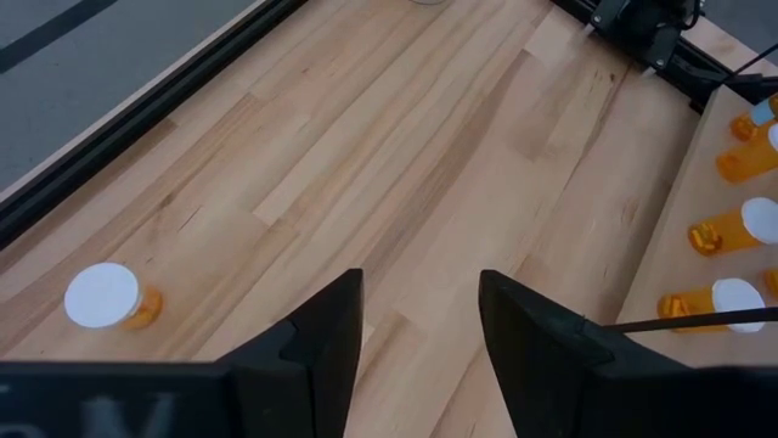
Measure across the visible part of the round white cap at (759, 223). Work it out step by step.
True size: about 4.2 cm
Edge pixels: (759, 197), (759, 240)
Size in the image = 240 - 197 = 43 px
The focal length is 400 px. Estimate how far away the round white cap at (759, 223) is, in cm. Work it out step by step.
Depth = focal length * true size / size in the image = 400 * 4.2 / 43 = 39.1 cm
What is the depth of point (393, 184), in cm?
42.6
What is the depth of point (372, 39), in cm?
48.7
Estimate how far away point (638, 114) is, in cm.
54.1
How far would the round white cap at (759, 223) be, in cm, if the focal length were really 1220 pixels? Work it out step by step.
Depth = focal length * true size / size in the image = 1220 * 4.2 / 43 = 119.2 cm
